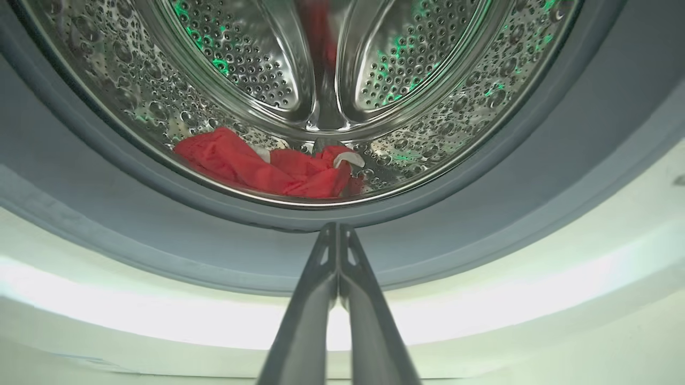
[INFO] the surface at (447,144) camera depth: 37.2 centimetres
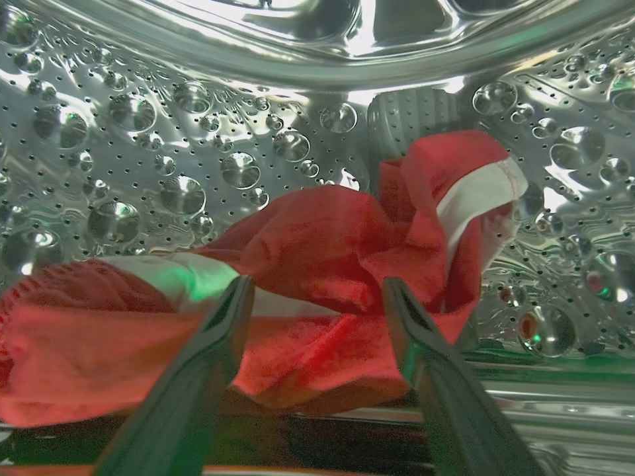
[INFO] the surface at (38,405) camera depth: 8.6 centimetres
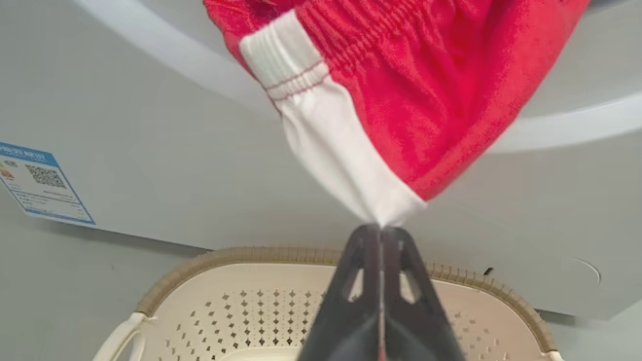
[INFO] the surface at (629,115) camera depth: 24.6 centimetres
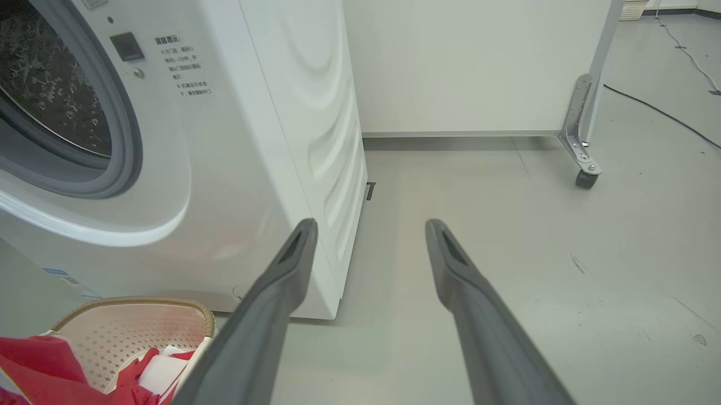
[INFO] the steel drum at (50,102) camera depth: 36.8 centimetres
